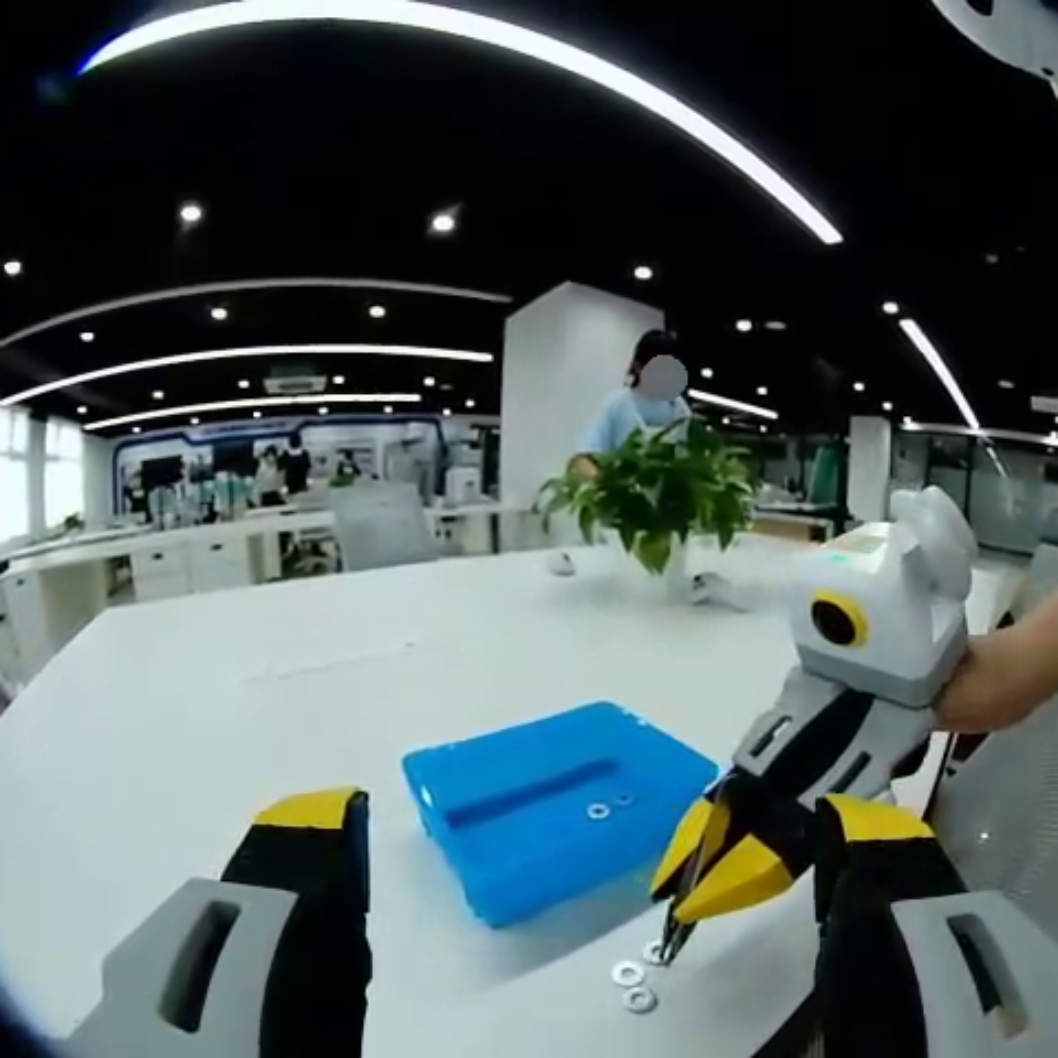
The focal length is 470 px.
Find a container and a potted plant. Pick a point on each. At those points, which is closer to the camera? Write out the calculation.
Container: at (552, 805), depth ≈ 29.7 cm
Potted plant: at (657, 497), depth ≈ 74.9 cm
Compare the depths: 29.7 < 74.9
Closer to the camera: container
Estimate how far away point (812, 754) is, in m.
0.177
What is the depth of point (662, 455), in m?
0.779
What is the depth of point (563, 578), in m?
1.016
